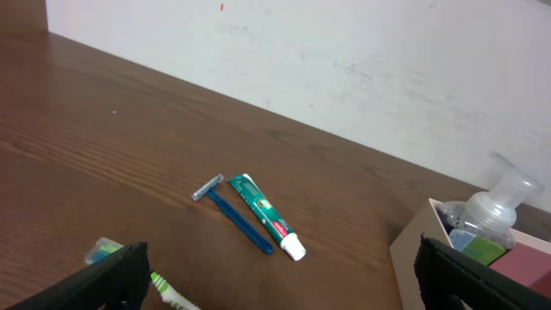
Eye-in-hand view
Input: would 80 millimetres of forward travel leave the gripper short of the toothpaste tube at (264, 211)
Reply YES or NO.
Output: YES
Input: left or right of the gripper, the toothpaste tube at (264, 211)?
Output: left
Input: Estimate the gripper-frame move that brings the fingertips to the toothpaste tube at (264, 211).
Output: 16 millimetres left, 133 millimetres down and 198 millimetres forward
